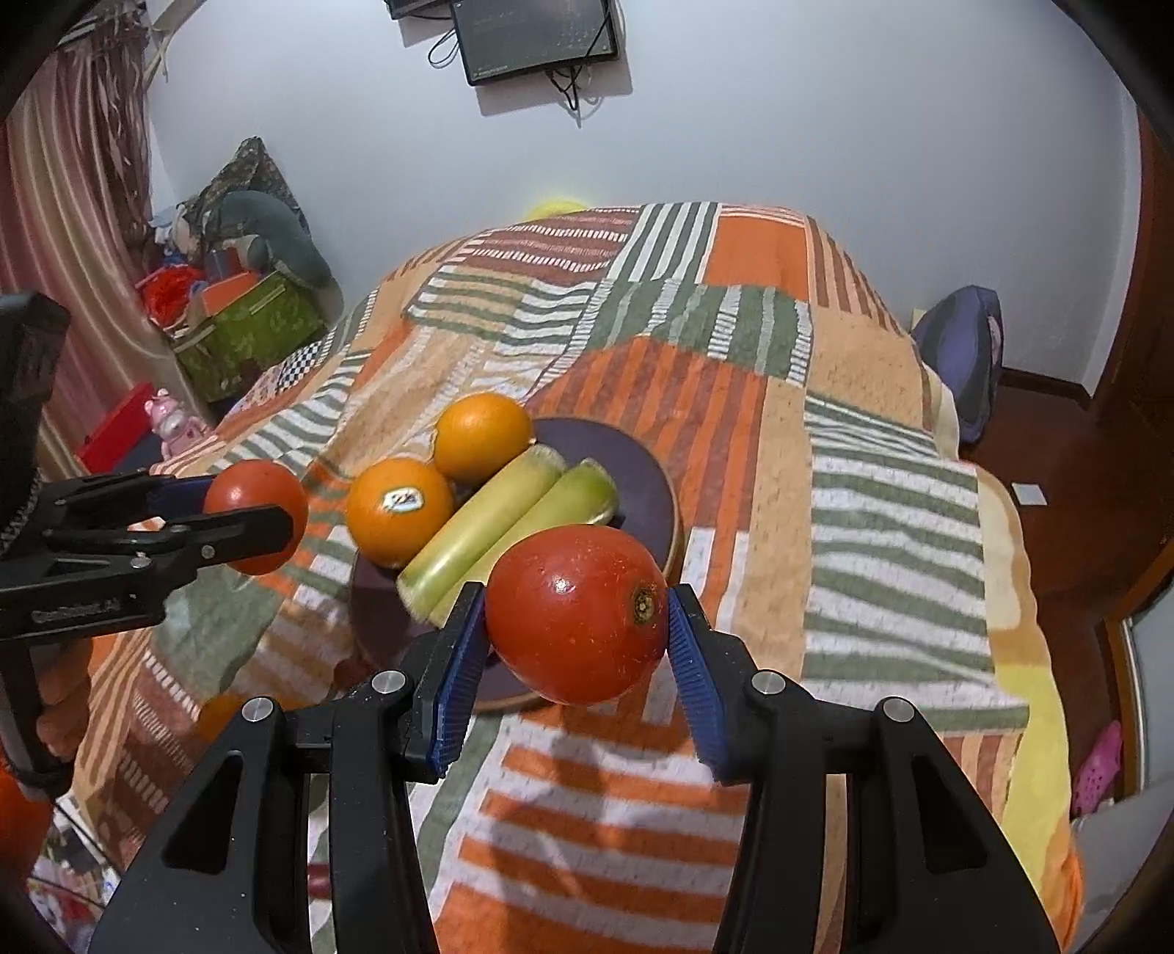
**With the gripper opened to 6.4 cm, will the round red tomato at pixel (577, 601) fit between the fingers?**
yes

